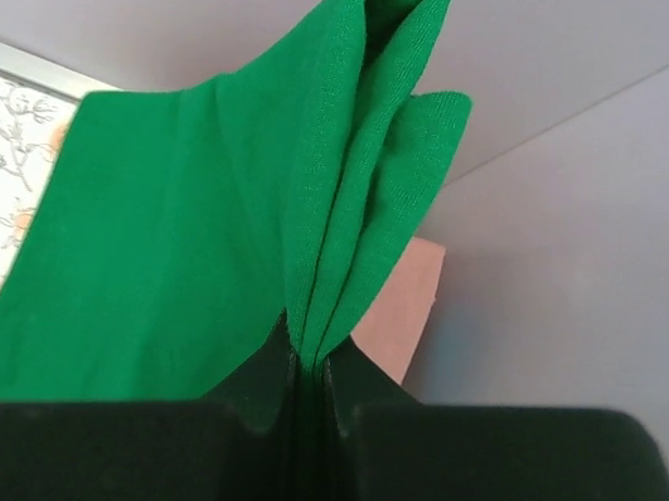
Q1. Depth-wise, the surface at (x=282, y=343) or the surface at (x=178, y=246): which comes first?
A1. The surface at (x=282, y=343)

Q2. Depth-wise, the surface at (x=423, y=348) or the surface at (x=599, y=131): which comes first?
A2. The surface at (x=599, y=131)

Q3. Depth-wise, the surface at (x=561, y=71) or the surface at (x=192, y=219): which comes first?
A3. The surface at (x=192, y=219)

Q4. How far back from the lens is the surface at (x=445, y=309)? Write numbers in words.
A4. Three hundred eighty-four millimetres

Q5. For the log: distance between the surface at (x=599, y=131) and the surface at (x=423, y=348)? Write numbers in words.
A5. One hundred ninety-six millimetres

